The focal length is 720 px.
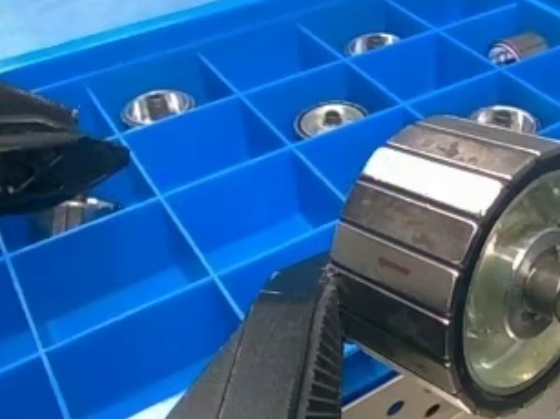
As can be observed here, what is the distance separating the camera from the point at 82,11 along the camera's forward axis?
0.52 meters

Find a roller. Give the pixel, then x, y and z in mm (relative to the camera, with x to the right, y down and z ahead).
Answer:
(471, 259), at (22, 6, 82)

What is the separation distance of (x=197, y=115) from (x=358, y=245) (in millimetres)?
241

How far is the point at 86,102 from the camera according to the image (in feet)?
1.15

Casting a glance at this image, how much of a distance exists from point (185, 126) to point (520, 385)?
0.25 meters

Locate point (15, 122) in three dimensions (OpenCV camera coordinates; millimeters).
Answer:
(-84, -28, 249)

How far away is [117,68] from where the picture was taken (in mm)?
350

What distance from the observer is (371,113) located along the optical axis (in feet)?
1.12

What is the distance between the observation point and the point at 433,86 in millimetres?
377

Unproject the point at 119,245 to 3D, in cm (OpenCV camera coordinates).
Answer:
(-5.8, 1.3, 28.1)

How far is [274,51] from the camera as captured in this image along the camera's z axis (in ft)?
1.25

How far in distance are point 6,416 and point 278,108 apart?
0.17 metres

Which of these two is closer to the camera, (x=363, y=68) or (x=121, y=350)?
(x=121, y=350)

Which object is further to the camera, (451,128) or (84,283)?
(84,283)

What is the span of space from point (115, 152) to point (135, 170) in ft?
0.09

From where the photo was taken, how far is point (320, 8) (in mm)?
382

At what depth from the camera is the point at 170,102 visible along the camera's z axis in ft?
1.17

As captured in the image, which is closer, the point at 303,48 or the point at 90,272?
the point at 90,272
